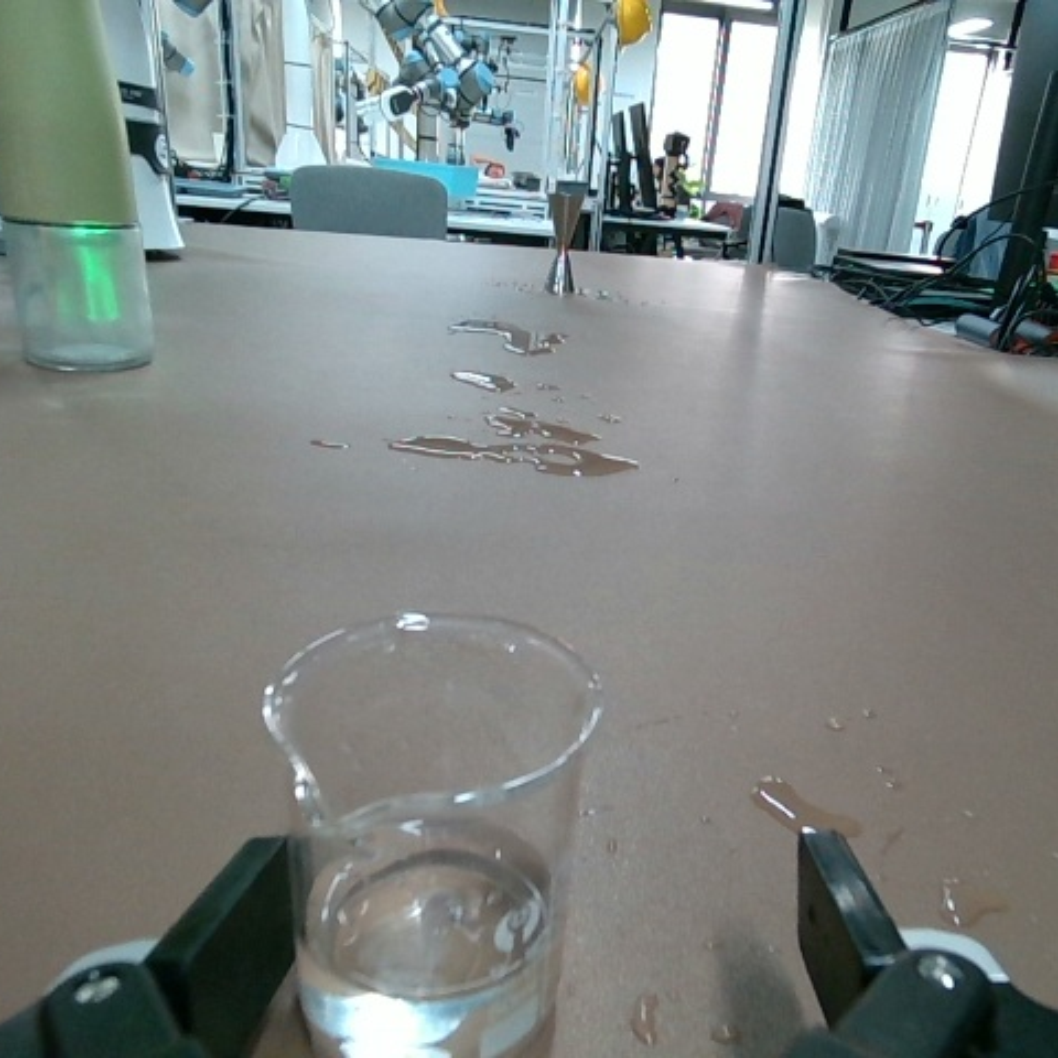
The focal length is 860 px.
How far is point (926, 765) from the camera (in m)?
0.198
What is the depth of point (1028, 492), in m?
0.359
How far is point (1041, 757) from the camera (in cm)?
20.0
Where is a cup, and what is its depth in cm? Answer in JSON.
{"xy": [433, 732], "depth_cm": 15.5}
